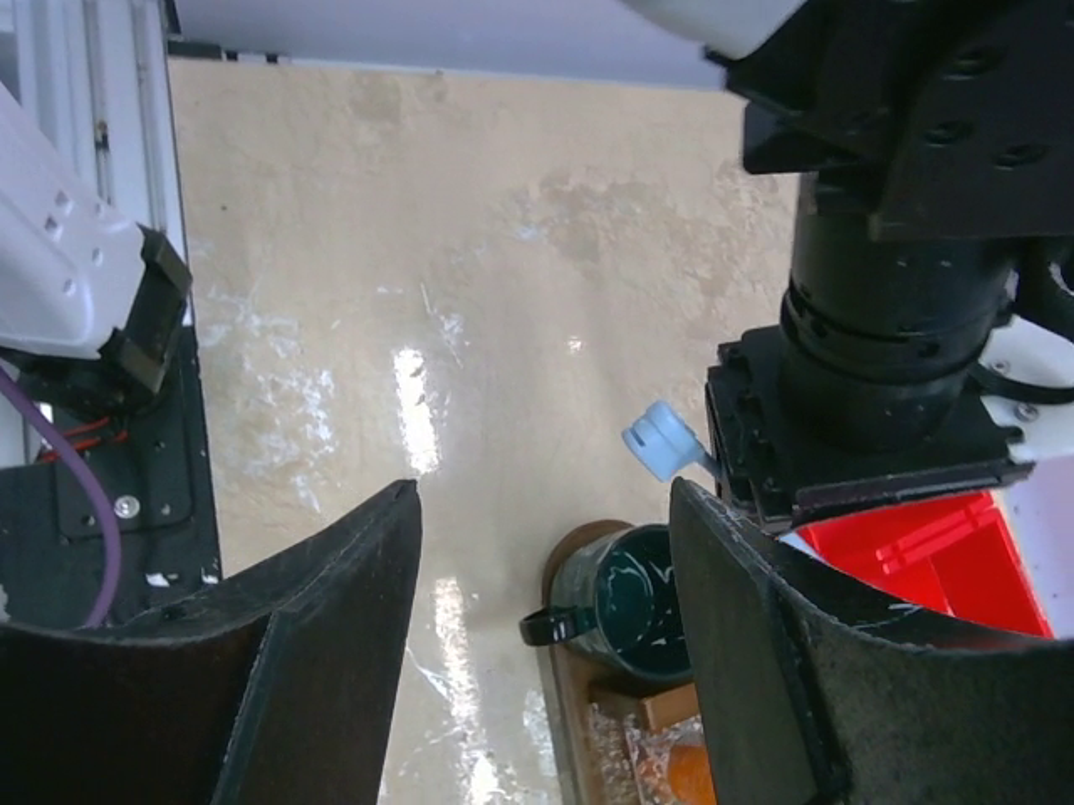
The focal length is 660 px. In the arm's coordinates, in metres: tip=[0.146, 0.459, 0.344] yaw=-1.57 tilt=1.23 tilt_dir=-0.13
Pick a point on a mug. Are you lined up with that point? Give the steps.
Mug: pixel (613, 602)
Spot straight below the gripper: (382, 589)
Gap right in the image ≈ 0.151 m
Gap up in the image ≈ -0.007 m
Image right, in the arm's axes = (cos(yaw), sin(yaw)) = (cos(-1.57), sin(-1.57)) = (0.001, -1.000)
Image up, in the arm's axes = (-sin(yaw), cos(yaw)) = (1.000, 0.001)
Move = gap right × image right + gap up × image up = 0.151 × (0.001, -1.000) + (-0.007) × (1.000, 0.001) = (-0.007, -0.151) m
Target = tip + move = (0.146, 0.459) + (-0.007, -0.151) = (0.139, 0.308) m
Distance to move = √((-0.007)² + (-0.151)²) = 0.151 m
Lined up (within 0.02 m)? 0.151 ≥ 0.02, so no
